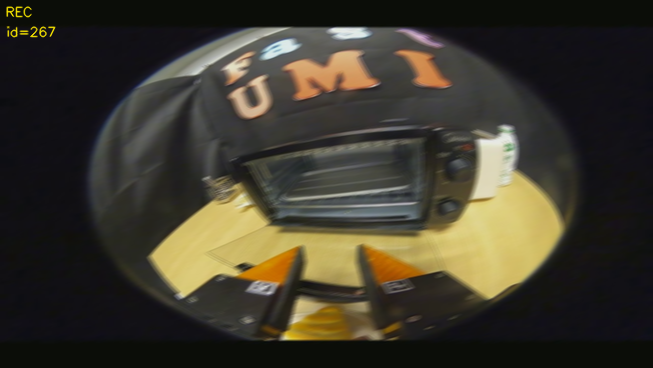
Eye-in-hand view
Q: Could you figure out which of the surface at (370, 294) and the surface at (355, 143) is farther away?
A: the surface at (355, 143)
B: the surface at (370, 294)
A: A
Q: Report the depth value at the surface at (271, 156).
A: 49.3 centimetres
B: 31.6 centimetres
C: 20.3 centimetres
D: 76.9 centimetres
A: C
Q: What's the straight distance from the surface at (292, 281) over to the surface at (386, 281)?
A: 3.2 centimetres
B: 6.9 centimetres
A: B
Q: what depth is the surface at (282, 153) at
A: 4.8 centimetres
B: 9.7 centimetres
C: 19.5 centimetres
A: C
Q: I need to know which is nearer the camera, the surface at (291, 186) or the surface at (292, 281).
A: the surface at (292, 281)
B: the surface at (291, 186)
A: A
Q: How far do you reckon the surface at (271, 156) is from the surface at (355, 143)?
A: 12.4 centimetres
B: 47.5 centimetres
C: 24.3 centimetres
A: A
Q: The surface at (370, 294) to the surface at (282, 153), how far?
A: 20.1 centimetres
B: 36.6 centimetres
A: A
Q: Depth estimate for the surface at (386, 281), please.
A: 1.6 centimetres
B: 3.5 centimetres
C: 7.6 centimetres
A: C
